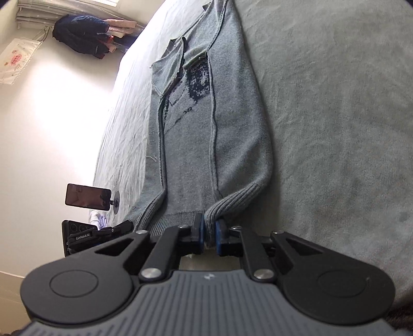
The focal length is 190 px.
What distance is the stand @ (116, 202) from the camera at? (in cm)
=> 59.2 cm.
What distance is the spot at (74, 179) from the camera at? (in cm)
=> 156.3 cm.
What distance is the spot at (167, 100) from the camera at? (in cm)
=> 37.9 cm.
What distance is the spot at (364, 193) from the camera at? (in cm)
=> 9.7 cm.
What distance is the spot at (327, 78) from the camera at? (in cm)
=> 13.0 cm.
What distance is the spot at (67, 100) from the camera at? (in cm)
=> 163.4 cm.
